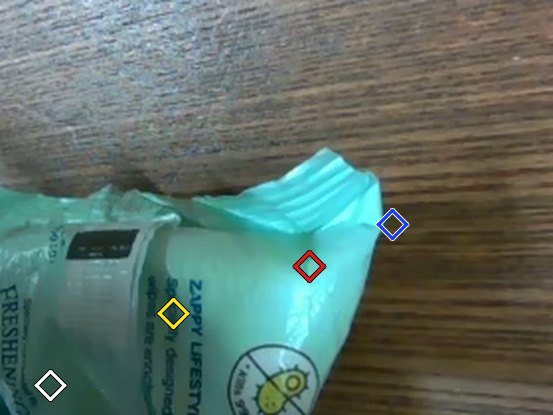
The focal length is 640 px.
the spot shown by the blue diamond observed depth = 10.5 centimetres
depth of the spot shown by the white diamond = 9.1 centimetres
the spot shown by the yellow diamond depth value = 8.1 centimetres
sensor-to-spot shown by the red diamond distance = 8.1 centimetres
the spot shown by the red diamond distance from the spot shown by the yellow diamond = 1.8 centimetres
